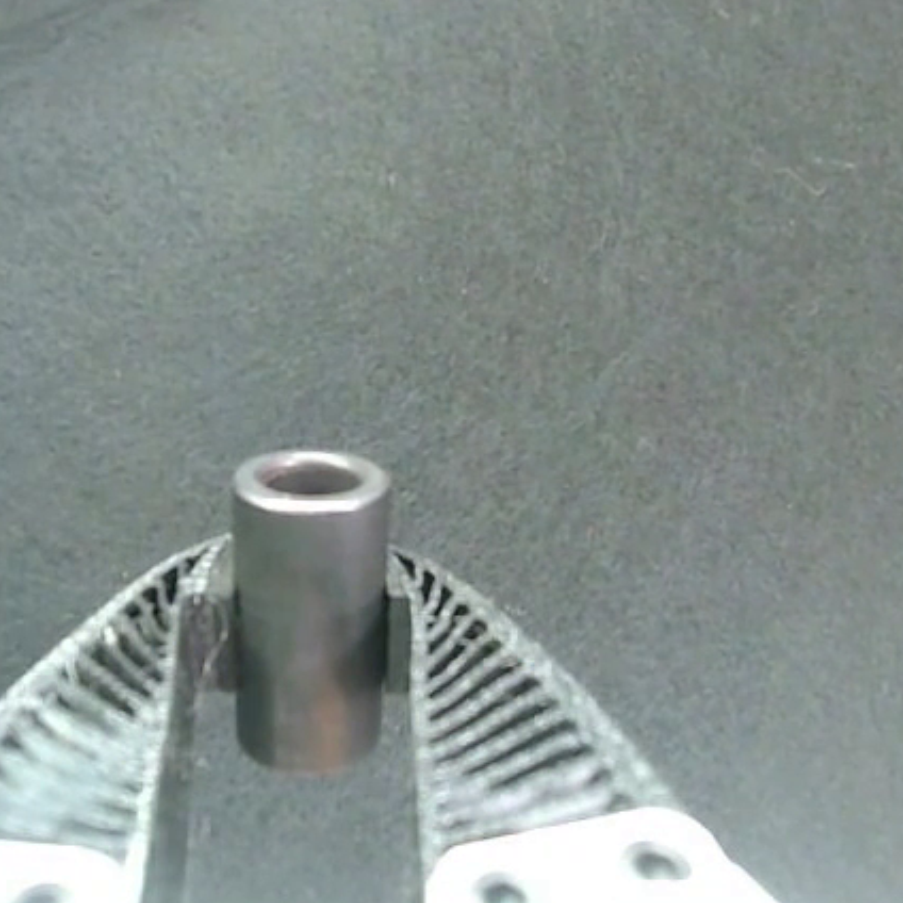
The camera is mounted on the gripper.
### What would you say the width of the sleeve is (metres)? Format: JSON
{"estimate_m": 0.019}

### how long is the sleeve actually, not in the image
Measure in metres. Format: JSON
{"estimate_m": 0.040}

